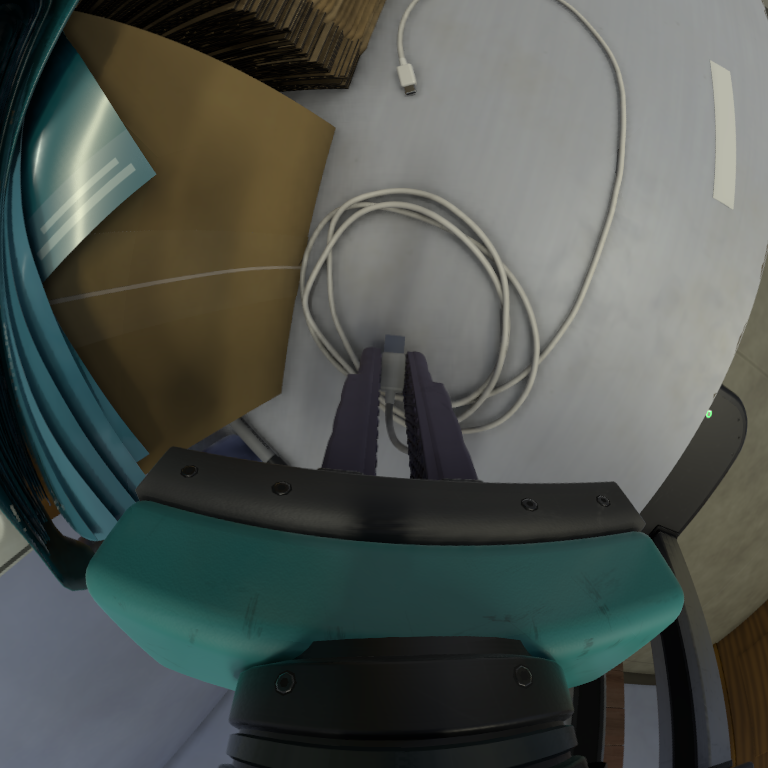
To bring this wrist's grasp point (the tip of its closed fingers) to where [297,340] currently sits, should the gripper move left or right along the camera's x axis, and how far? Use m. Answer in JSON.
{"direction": "left", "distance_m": 0.077}

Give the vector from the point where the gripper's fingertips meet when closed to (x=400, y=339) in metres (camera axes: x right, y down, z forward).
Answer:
(0.005, -0.017, -0.004)

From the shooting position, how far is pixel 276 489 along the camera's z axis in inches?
2.73

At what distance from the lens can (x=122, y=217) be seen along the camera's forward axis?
0.10 metres

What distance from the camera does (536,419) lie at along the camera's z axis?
22.0 centimetres

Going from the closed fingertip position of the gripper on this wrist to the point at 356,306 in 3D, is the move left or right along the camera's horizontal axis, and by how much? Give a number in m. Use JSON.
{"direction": "left", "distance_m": 0.025}

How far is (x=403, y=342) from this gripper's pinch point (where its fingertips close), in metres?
0.02

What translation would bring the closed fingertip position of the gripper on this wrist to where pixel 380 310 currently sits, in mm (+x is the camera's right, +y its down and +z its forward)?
(-8, -43, 29)

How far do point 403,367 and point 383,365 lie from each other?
0.47 inches

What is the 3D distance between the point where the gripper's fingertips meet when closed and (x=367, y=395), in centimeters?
7.0

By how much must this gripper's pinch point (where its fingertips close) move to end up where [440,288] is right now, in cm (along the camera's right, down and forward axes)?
(3.3, -5.4, 0.9)

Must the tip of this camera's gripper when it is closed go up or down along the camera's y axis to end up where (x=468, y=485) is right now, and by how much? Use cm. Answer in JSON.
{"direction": "down", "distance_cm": 3.5}

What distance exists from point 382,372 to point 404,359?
0.02 metres

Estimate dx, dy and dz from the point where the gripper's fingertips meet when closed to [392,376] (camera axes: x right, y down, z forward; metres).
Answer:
(0.000, 0.006, -0.011)

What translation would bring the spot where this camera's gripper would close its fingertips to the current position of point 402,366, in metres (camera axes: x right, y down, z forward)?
(0.006, 0.000, -0.010)

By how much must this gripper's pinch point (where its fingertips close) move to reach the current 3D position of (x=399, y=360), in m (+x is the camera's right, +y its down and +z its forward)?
(0.004, -0.004, -0.009)

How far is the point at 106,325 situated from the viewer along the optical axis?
113 millimetres

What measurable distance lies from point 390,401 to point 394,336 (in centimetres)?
4.1

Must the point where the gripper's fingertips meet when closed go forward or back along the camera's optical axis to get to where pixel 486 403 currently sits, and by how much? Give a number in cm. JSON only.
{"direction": "forward", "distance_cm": 2.2}

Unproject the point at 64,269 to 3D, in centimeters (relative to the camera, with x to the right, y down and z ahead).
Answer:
(-12.5, -4.5, 8.3)
